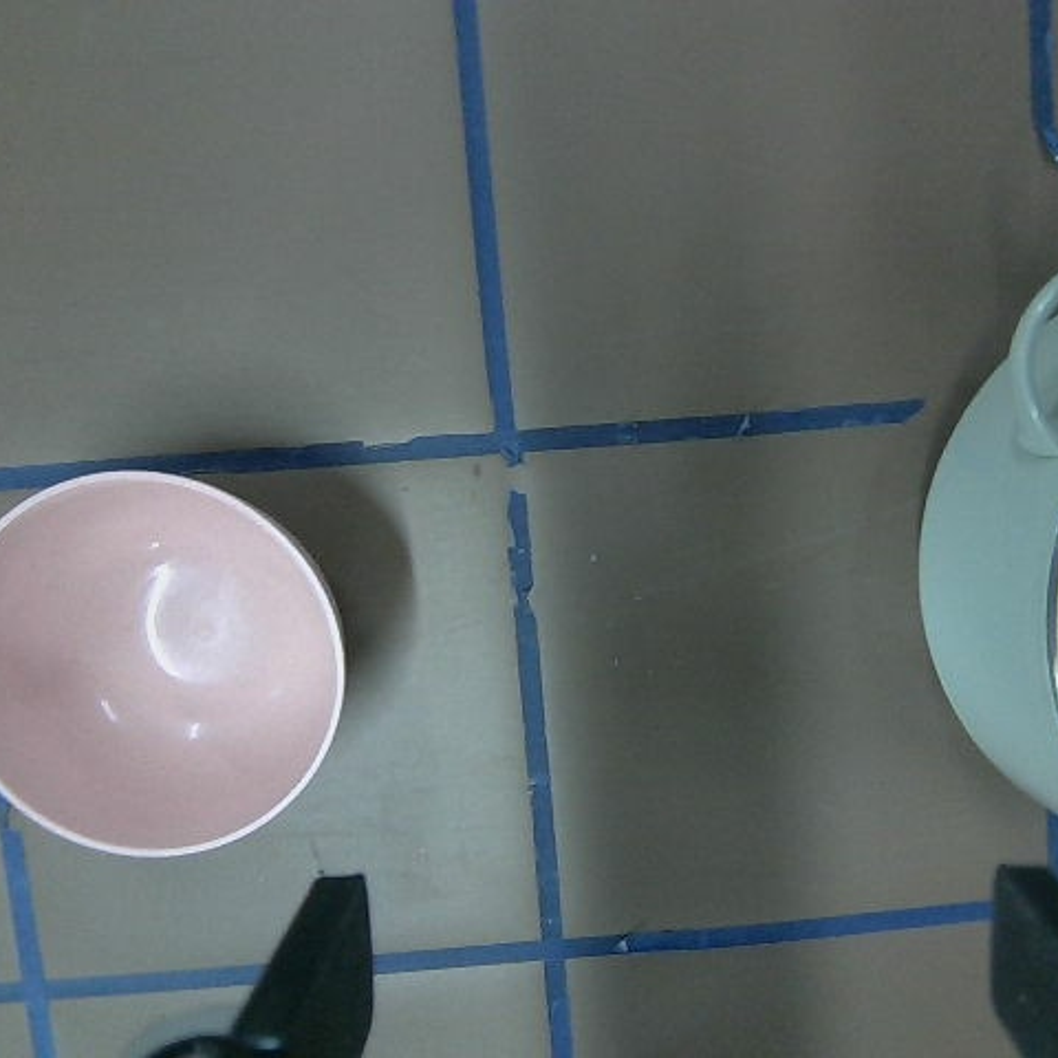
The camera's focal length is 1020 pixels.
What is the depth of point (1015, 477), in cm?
38.7
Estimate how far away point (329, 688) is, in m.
0.430
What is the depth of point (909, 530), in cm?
46.4
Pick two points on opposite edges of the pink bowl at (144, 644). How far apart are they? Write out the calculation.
Real span ≈ 14.6 cm
Edges: (142, 472), (142, 854)
Span in the image = 854 − 472 = 382 px
